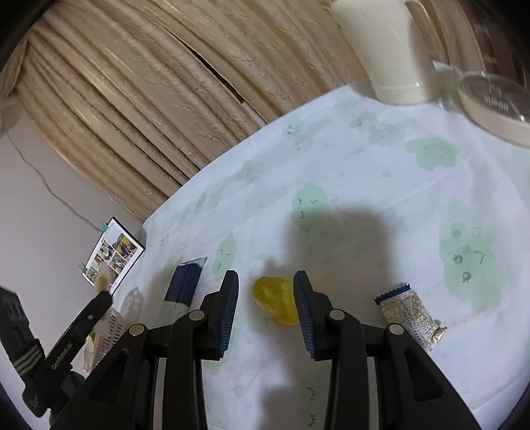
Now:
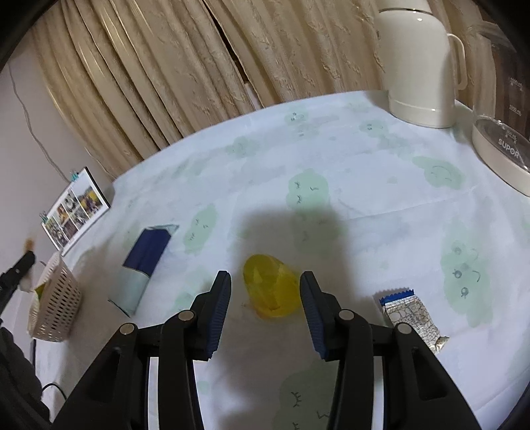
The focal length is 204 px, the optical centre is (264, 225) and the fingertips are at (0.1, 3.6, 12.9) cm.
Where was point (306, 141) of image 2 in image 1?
[304, 153]
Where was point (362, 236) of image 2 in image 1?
[360, 239]
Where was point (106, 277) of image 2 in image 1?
[151, 312]
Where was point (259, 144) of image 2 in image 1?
[264, 165]
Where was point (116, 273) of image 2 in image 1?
[159, 308]
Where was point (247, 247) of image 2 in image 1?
[264, 268]
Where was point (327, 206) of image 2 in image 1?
[326, 216]
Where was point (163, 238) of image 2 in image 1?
[195, 271]
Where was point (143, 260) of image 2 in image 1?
[181, 293]
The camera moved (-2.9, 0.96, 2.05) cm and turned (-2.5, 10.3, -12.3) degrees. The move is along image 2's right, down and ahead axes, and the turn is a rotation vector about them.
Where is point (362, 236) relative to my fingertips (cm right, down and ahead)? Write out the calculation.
Match in image 1: (360, 239)
Lens distortion: small
Corrected for the turn = (360, 239) rotated by (2.5, -10.3, 12.3) degrees = (314, 245)
Parallax in x = 314 - 362 = -48 px
Pixels from centre = 314 - 264 = 50 px
Depth = (focal length * move right - pixels from centre * move ahead) / parallax = (204 * (-2.9) - 50 * 2.05) / (-48) = (-591.6 - 102.5) / (-48) = -694.1 / (-48) = 14.5 cm
Right of the camera ~ 7.6 cm
Down from the camera ~ 0.9 cm
From the fingertips = (right, down, depth) - fingertips = (7.6, 0.9, 14.5) - (0.1, 3.6, 12.9) = (7.5, -2.7, 1.6) cm
Between the fingers? no
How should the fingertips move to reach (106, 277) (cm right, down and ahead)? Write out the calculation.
Match in image 1: (151, 312)
Lens distortion: too large to triangulate
Estimated depth ~ 23.1 cm
Right of the camera ~ -23.7 cm
Down from the camera ~ 7.8 cm
From the fingertips = (right, down, depth) - fingertips = (-23.7, 7.8, 23.1) - (0.1, 3.6, 12.9) = (-23.8, 4.2, 10.2) cm
Between the fingers? no
